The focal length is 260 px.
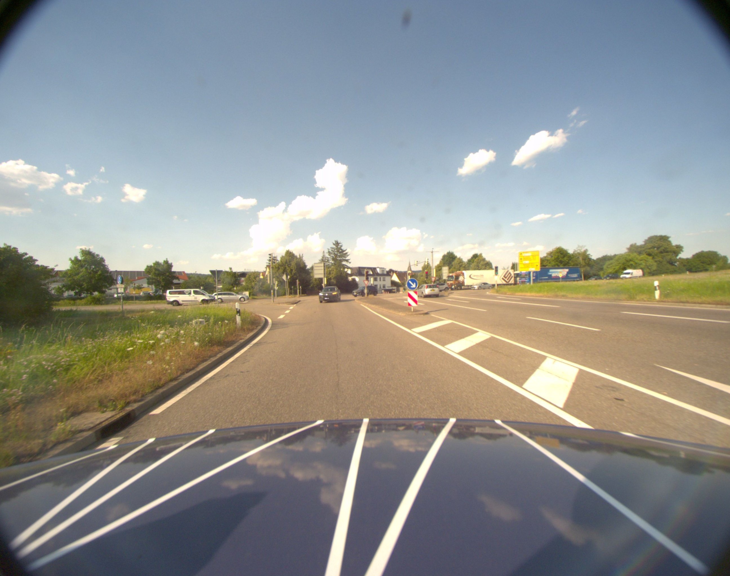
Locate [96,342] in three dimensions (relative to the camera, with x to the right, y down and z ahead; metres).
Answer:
(-7.42, 1.42, 7.05)

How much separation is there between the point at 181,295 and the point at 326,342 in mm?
30218

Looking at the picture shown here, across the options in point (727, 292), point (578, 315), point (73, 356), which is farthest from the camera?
point (727, 292)

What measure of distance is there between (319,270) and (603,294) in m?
39.8

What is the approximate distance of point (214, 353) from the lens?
6.21 meters

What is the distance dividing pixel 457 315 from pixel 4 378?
515 inches

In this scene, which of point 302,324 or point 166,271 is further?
point 166,271

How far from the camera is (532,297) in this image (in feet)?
70.1

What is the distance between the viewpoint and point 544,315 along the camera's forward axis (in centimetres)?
1140

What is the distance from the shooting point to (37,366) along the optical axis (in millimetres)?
4140

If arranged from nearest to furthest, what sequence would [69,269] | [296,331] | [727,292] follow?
[296,331] → [727,292] → [69,269]

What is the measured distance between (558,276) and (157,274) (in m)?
83.5

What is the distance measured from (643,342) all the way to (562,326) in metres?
2.49

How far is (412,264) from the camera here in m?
51.2

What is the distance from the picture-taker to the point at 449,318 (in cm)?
1166

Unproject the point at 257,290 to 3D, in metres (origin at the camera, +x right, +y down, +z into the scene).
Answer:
(-23.47, -0.01, 55.40)

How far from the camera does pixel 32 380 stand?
3.85 m

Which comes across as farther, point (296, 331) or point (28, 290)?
point (28, 290)

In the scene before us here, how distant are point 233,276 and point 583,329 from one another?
69.3m

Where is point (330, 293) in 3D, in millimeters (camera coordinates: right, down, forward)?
(-3527, 243, 25315)

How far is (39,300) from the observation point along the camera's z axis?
13758 millimetres

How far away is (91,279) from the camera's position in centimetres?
4458

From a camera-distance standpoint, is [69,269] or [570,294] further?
[69,269]
